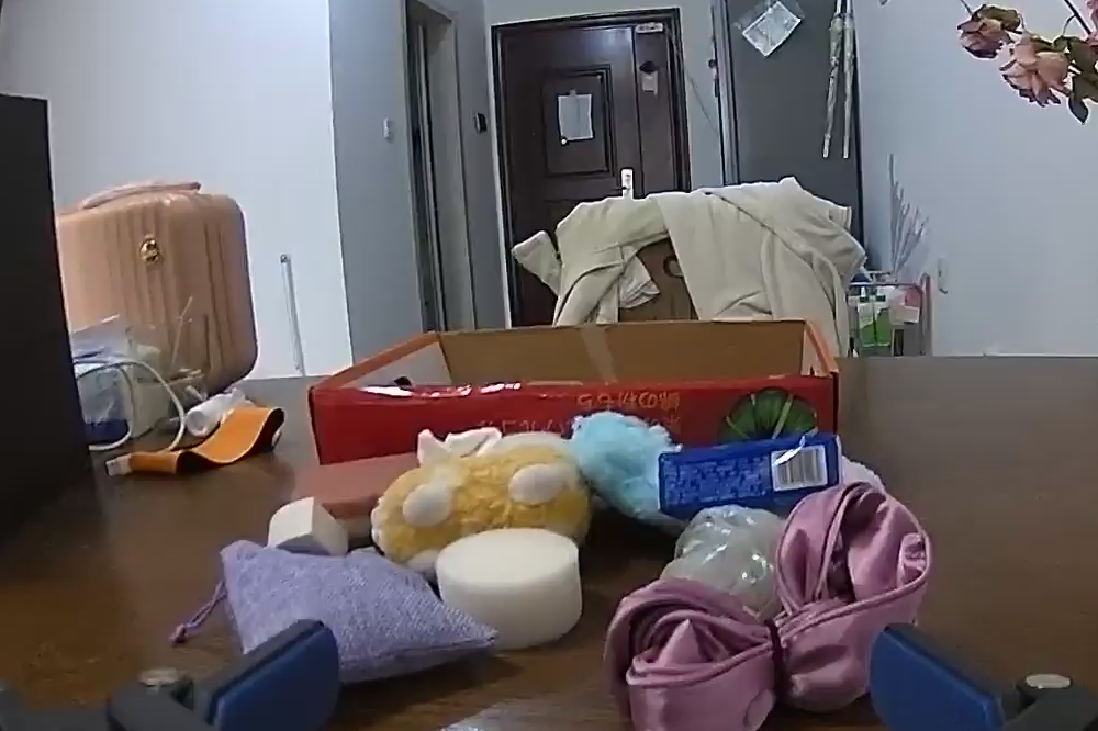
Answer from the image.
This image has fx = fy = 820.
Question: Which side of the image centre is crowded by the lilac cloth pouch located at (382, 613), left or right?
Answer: left

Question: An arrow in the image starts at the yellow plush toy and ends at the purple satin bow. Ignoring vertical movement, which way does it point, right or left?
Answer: right

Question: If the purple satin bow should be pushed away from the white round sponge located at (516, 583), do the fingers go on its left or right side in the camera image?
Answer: left

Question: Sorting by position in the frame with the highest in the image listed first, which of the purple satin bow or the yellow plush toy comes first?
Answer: the yellow plush toy

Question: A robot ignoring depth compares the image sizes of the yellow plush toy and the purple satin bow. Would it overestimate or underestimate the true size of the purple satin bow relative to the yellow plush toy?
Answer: overestimate

